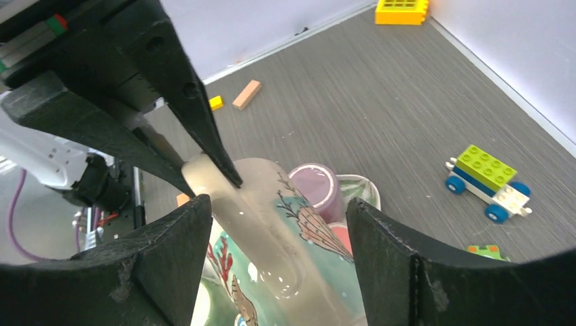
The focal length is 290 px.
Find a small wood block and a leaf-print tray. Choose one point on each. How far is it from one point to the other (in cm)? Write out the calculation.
Small wood block: pixel (253, 87), depth ≈ 65.4 cm
Leaf-print tray: pixel (356, 187), depth ≈ 49.2 cm
Difference in the image plane ≈ 28.4 cm
Depth difference = 65.4 - 49.2 = 16.2 cm
Total distance = √(difference in the image plane² + depth difference²) = √(28.4² + 16.2²) = 32.7 cm
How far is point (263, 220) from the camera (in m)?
0.169
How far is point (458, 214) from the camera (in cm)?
43.4
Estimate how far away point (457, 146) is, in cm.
48.3
